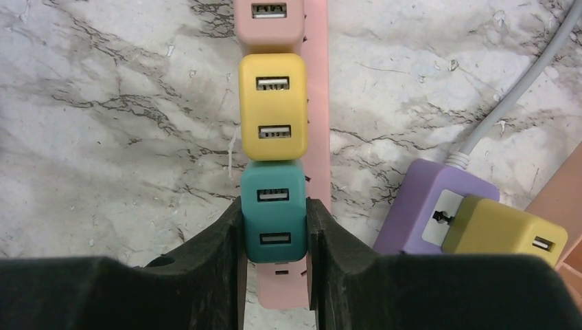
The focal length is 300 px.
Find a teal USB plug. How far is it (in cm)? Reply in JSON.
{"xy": [273, 206], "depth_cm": 11.7}
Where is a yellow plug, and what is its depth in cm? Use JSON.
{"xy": [272, 106], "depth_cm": 11.2}
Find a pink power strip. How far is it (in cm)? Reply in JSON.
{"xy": [317, 130], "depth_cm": 16.2}
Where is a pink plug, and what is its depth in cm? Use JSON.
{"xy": [269, 19], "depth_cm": 10.7}
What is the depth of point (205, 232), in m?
0.097
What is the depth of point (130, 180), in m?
0.177
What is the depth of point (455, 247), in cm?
17.2
